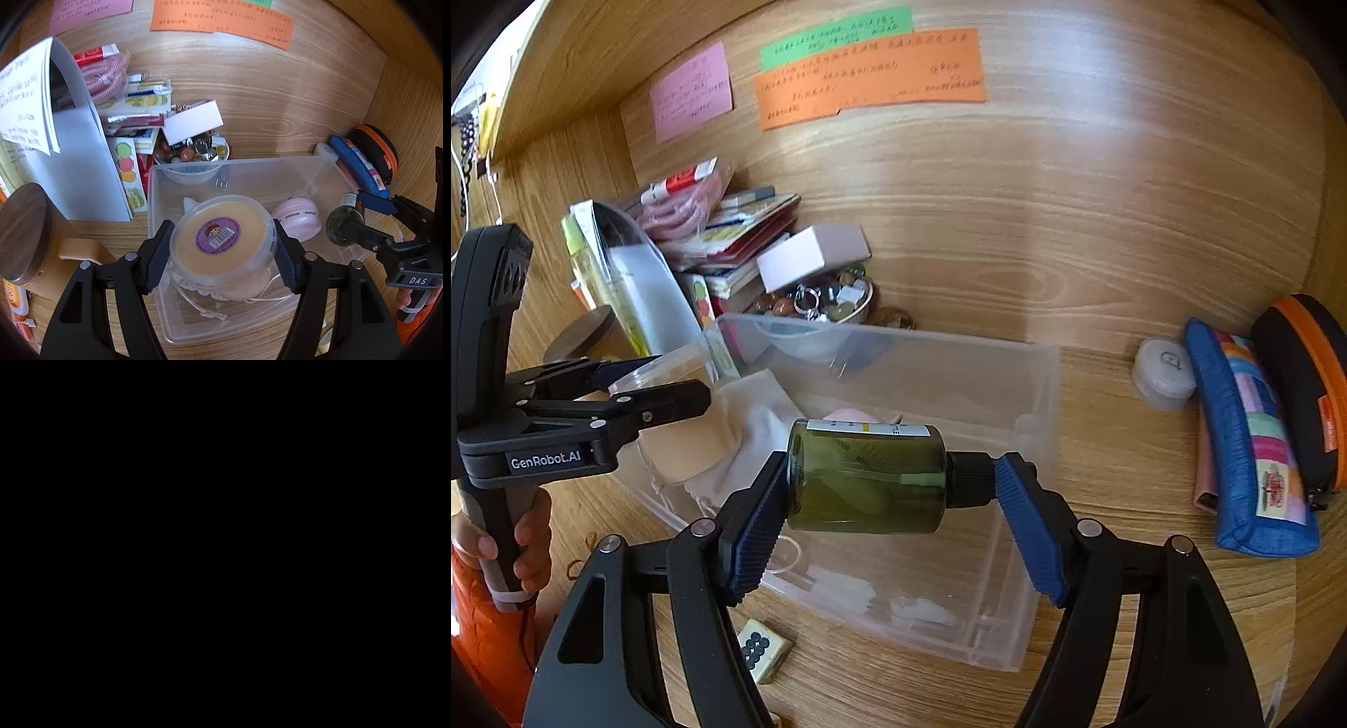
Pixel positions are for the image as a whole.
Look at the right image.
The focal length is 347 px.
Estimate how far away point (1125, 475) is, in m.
0.19
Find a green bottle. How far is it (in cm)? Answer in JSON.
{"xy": [868, 477], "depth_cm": 10.0}
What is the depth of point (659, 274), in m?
0.25
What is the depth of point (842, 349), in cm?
24.1
